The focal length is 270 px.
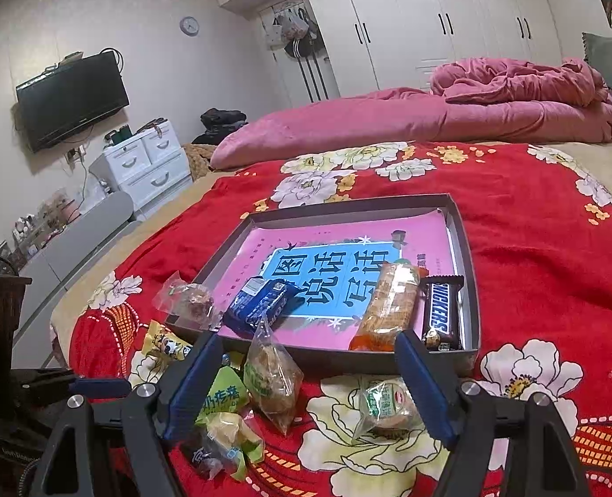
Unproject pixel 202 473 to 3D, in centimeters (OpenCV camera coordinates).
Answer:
(-8.2, 17.3, 14.3)

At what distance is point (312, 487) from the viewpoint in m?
0.124

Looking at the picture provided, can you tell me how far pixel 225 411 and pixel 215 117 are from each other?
241.9cm

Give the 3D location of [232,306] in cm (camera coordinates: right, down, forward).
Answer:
(-7.5, 5.8, 26.4)

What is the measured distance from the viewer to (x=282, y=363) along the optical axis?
0.556 feet

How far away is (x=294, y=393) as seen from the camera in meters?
0.162

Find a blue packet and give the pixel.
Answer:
(258, 303)

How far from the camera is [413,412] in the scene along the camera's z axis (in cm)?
13.6

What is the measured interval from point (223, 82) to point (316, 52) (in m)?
1.225

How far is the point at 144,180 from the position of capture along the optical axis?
4.511 ft

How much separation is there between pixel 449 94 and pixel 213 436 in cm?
83.7

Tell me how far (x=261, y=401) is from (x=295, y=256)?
20.6 centimetres

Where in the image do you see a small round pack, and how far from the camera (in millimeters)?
[386, 402], 148 millimeters

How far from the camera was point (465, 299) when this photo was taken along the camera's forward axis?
0.670 ft

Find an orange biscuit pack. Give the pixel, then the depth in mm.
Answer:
[390,300], 210 mm

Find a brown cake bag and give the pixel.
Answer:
(271, 378)

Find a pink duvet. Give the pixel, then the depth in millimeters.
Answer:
(467, 115), 534 millimeters

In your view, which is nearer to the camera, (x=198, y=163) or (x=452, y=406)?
(x=452, y=406)

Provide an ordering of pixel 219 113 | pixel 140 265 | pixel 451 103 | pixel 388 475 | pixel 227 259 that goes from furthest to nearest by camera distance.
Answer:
pixel 219 113 → pixel 451 103 → pixel 140 265 → pixel 227 259 → pixel 388 475

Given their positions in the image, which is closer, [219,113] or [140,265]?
[140,265]

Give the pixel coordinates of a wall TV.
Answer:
(73,99)

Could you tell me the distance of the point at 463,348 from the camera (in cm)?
17.1

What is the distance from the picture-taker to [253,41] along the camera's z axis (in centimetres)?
262.1
